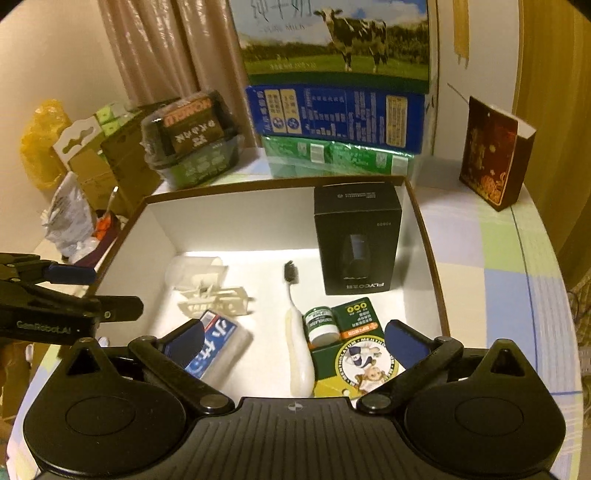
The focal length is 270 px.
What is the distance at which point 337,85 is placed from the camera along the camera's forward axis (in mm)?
317

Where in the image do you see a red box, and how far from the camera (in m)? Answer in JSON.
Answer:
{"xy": [494, 152], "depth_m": 0.320}

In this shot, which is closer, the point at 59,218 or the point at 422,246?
the point at 422,246

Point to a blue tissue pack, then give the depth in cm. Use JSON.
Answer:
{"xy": [218, 351], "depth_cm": 26.9}

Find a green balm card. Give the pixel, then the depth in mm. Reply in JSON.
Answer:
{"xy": [354, 314], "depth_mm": 305}

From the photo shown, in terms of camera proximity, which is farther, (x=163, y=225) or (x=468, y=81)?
(x=468, y=81)

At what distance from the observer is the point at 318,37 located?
0.270 metres

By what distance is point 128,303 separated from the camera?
6.62 inches

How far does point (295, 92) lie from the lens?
0.356 meters

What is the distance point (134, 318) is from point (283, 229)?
0.225 m

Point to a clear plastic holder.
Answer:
(217, 301)

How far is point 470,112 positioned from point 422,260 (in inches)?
11.88

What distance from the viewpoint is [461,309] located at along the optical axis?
285 millimetres

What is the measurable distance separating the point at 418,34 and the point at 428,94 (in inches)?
3.32

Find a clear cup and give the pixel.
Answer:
(192,269)

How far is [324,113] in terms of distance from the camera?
0.363m

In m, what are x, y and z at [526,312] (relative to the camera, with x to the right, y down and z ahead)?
(0.297, 0.074, 0.256)

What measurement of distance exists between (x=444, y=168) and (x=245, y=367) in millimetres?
490

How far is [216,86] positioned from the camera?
126.6cm

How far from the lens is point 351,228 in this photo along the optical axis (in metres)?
0.247

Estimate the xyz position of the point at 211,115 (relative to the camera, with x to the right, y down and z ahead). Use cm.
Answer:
(-16.1, -27.1, 46.6)

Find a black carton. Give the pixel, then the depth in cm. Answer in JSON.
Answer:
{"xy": [355, 237], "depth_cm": 25.4}

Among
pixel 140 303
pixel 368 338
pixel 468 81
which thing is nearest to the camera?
pixel 140 303
